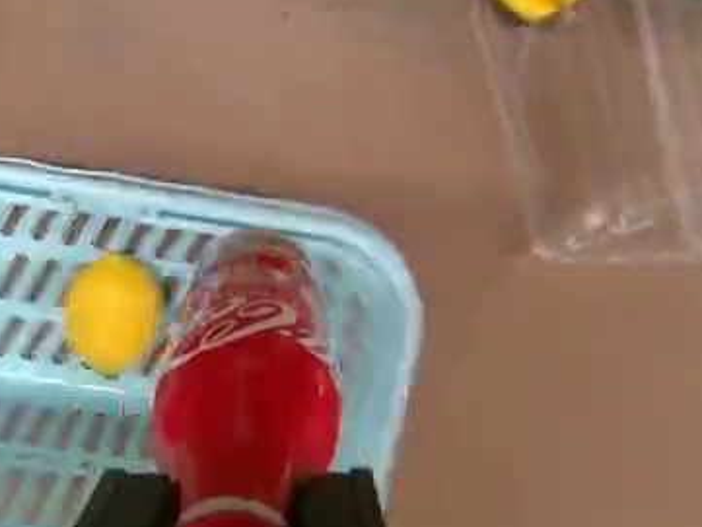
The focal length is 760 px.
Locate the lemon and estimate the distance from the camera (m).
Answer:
[113,310], 0.483 m

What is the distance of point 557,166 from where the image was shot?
1.805 feet

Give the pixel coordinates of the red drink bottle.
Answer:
[240,413]

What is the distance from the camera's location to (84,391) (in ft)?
1.794

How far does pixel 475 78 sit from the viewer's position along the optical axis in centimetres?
52.5

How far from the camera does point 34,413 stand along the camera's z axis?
20.29 inches

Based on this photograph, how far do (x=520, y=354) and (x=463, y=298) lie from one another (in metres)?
0.066

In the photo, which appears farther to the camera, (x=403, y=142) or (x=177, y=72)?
(x=403, y=142)

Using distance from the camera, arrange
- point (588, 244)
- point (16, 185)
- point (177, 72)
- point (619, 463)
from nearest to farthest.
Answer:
point (16, 185), point (177, 72), point (588, 244), point (619, 463)

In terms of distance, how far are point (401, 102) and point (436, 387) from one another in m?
0.220

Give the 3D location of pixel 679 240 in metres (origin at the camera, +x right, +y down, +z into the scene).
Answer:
(0.241, -0.017, 0.576)

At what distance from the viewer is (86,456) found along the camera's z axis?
485mm

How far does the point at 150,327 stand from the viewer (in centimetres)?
50.3

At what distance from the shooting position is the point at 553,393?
1.979 feet

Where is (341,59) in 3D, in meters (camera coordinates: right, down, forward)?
(-0.007, -0.138, 0.510)

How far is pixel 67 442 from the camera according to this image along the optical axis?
0.494m

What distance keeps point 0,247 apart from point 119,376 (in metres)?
0.127

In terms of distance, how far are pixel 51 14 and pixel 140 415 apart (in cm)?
28.7

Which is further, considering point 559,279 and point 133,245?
point 559,279
